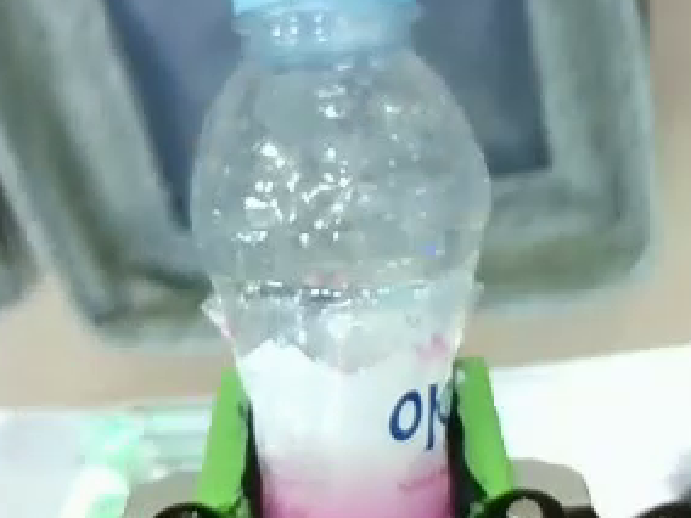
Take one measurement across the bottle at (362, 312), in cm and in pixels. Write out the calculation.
Physical span ~ 3.7 cm
Opposite edges: (210, 312), (465, 312)
Span in pixels = 465 - 210 = 255 px
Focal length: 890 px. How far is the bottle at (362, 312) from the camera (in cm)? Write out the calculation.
Distance = focal length * physical span / span in pixels = 890 * 3.7 / 255 = 12.9 cm
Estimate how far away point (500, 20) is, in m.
0.404
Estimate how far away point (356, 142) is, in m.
0.122
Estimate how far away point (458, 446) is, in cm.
12.5
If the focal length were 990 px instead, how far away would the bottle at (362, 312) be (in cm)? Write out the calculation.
Distance = focal length * physical span / span in pixels = 990 * 3.7 / 255 = 14.4 cm
